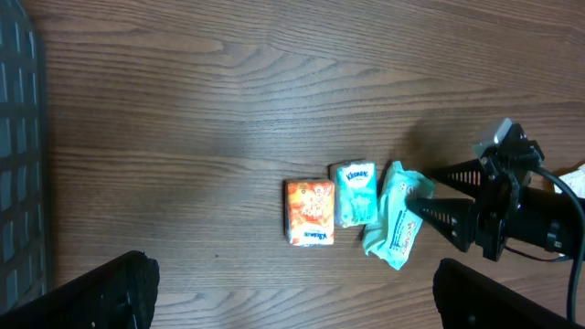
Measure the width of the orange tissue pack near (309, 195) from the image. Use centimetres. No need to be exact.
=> Approx. 5 cm
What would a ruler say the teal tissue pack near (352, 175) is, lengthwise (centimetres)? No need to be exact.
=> Approx. 7 cm
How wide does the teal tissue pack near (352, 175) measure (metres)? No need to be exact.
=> Approx. 0.05 m
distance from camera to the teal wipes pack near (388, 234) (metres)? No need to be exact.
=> Approx. 0.36 m
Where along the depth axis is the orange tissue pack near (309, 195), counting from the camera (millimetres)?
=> Approx. 328 mm
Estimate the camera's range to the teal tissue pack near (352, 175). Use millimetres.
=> Approx. 340 mm
